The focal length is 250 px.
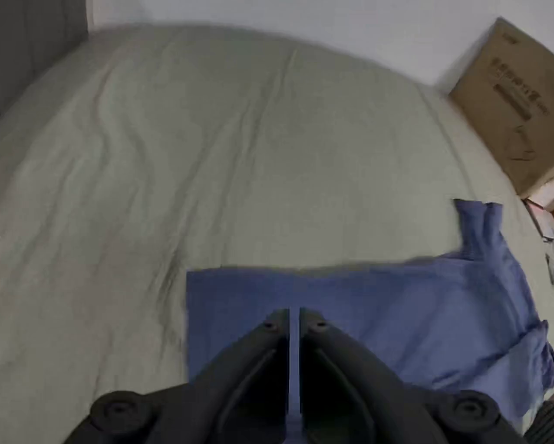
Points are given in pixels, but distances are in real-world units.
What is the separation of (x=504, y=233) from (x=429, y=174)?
0.766ft

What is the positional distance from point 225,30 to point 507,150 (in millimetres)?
1052

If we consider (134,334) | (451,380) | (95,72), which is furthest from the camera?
(95,72)

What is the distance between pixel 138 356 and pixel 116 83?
18.27 inches

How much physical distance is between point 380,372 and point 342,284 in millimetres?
196

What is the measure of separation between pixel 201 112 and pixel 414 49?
35.09 inches

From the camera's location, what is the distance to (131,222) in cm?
24.2

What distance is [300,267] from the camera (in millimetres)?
258

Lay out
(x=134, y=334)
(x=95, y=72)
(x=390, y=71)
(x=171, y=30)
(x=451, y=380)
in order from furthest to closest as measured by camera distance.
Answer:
(x=390, y=71) > (x=171, y=30) > (x=95, y=72) > (x=451, y=380) > (x=134, y=334)

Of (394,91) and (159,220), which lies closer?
(159,220)

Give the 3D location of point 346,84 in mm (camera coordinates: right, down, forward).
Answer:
(162, -327, 513)

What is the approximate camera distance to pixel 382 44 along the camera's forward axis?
69.9 cm

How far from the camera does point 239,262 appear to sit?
0.811ft

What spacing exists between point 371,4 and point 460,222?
30.13 inches

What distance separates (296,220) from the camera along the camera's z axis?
0.942 ft

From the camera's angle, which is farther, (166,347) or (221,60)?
(221,60)

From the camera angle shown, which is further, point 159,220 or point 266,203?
point 266,203

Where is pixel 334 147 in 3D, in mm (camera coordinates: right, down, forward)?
(91, -118, 372)

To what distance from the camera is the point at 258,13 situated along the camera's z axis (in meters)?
0.610

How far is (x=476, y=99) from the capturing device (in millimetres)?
721

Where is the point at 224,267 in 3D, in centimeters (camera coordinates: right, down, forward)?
(-5.3, 4.6, 24.1)

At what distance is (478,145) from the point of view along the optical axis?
0.561 metres

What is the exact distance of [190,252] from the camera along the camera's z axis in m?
0.241
